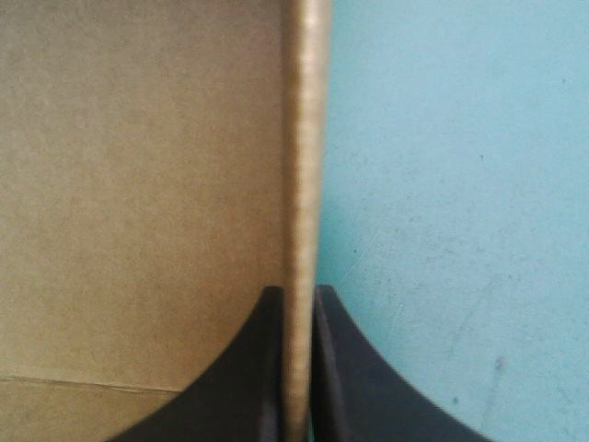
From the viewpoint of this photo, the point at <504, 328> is 31.1 centimetres away.
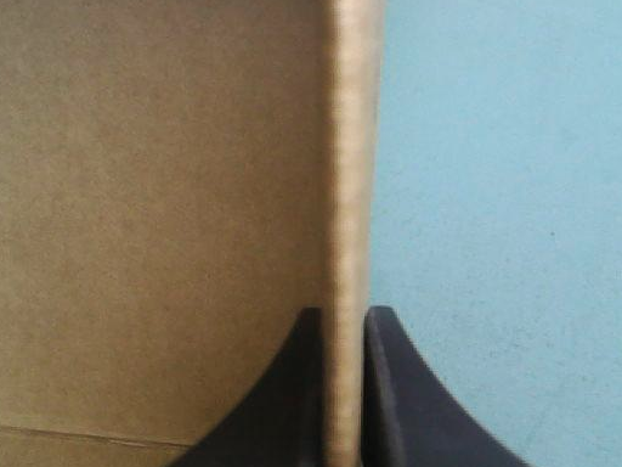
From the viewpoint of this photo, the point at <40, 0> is 17.0 centimetres away.
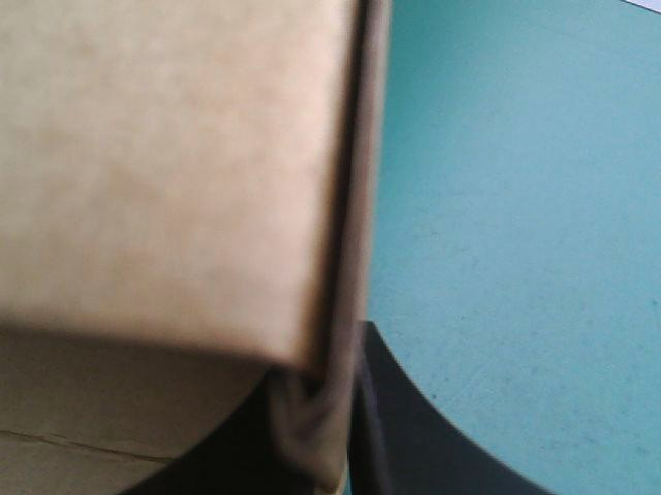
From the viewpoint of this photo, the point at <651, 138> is 29.8 centimetres away.
